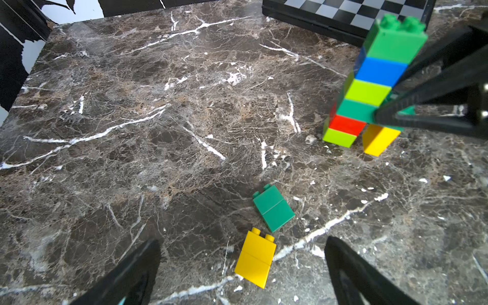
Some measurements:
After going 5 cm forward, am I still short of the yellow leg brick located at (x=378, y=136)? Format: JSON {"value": true}
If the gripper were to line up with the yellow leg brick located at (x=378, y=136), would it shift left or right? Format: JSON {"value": "right"}
